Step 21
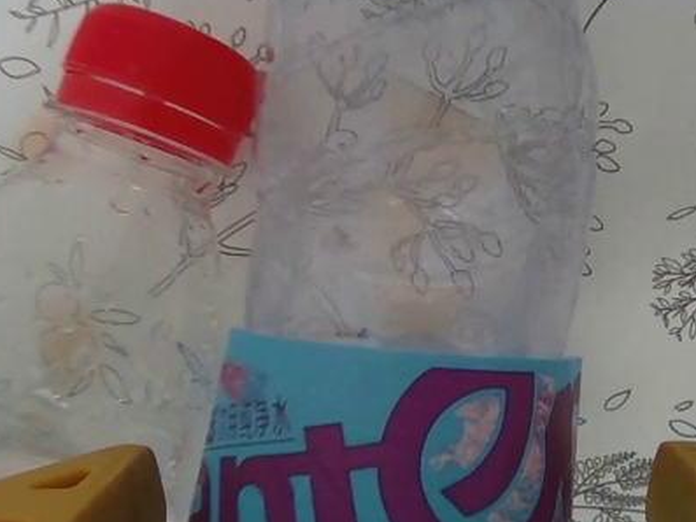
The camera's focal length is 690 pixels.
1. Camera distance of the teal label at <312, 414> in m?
0.071m
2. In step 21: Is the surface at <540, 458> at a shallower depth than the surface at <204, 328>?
yes
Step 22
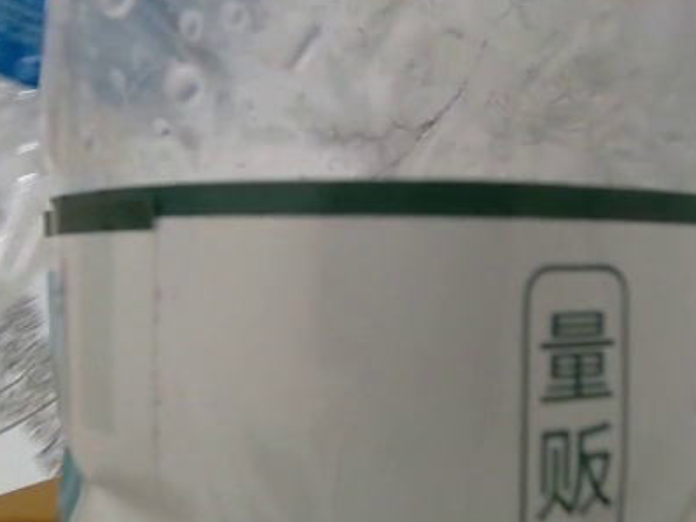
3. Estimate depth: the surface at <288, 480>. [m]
0.050m
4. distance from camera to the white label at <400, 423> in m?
0.049m
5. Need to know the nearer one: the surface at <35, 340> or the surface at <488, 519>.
the surface at <488, 519>
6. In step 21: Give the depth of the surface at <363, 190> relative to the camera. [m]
0.082m
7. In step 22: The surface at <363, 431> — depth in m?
0.049m
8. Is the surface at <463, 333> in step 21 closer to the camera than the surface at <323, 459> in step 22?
no
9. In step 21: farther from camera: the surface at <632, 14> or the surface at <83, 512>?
the surface at <632, 14>
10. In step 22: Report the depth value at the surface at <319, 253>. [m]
0.050m
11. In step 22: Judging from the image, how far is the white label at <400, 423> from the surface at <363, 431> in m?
0.003m
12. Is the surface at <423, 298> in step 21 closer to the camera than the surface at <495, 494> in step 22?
no
